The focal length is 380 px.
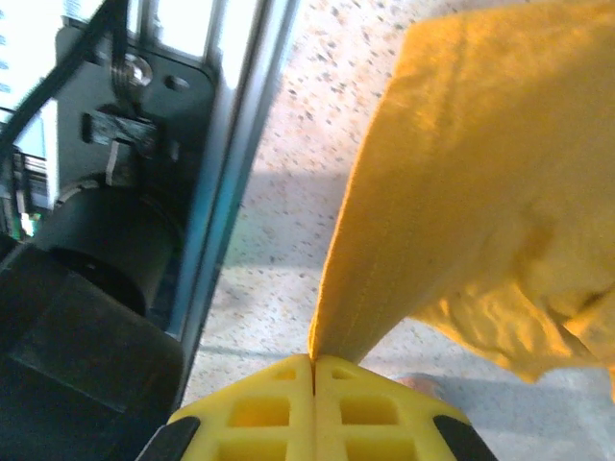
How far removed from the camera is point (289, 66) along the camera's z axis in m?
0.18

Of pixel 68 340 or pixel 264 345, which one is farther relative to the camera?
pixel 264 345

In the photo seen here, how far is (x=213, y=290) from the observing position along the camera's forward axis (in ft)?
0.85

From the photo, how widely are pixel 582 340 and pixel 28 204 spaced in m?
0.38

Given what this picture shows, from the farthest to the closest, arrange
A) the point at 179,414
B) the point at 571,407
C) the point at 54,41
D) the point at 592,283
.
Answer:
1. the point at 571,407
2. the point at 592,283
3. the point at 54,41
4. the point at 179,414

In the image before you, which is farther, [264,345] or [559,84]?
[264,345]

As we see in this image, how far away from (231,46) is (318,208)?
0.10 m

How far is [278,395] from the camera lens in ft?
0.23

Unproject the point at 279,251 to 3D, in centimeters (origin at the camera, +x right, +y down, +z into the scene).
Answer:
(-1.9, 1.1, 24.0)

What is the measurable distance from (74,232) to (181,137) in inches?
2.65

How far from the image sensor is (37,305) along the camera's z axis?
4.13 inches

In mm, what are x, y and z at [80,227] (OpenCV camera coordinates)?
(-100, -3, 164)

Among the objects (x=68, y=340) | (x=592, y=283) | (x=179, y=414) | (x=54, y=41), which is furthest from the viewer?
(x=592, y=283)

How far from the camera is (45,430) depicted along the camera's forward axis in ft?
0.33

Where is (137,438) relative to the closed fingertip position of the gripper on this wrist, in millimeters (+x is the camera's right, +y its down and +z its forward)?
(-55, 29, 24)

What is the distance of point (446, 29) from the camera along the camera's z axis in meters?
0.17

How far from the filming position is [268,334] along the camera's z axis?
0.939 ft

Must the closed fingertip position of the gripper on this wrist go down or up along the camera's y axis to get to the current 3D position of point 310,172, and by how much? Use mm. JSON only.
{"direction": "up", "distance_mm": 69}

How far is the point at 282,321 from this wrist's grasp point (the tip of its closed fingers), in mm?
188

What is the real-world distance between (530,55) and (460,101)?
0.04m

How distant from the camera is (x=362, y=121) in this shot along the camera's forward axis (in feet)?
0.63

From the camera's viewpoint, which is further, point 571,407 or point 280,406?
point 571,407

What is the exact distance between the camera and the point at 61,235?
0.519 ft

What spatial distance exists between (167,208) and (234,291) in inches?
3.16

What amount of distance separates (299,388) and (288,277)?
0.18m

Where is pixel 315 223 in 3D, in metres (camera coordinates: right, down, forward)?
(0.004, -0.007, 0.228)

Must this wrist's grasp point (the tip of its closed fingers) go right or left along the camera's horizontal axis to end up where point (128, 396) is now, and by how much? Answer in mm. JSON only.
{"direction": "left", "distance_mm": 58}
